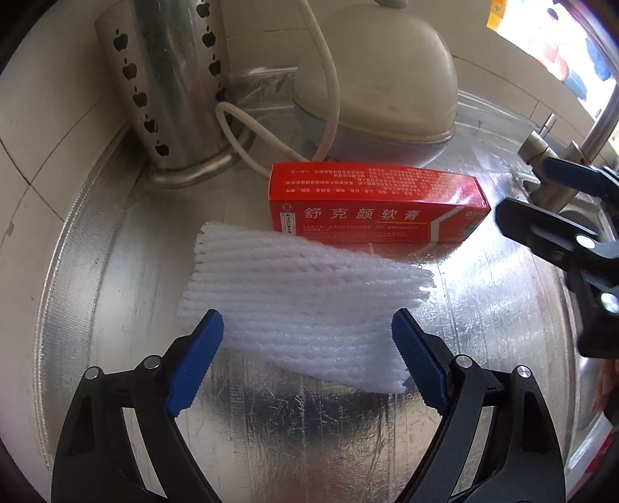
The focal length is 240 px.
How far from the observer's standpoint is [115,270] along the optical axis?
5.32 inches

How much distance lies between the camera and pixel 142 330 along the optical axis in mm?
116

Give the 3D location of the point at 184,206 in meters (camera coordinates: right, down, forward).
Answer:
(-0.093, -0.036, 0.163)

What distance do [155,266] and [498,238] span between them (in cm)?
26.1

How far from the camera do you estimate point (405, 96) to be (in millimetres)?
120

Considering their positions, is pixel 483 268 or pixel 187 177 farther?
pixel 187 177

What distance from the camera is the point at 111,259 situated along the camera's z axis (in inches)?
5.49

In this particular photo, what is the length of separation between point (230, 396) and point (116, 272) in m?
0.122

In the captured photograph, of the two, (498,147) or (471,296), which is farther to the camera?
(498,147)

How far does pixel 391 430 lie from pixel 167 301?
5.78 inches

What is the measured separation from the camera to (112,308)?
0.121m

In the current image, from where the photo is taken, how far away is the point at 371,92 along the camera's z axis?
125 millimetres

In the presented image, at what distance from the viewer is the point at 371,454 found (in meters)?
0.085

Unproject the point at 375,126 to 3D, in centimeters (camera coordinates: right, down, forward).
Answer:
(4.2, -7.8, 12.8)

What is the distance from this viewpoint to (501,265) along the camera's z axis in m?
0.138

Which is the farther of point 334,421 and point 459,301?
point 459,301

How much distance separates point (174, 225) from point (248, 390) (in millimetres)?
122
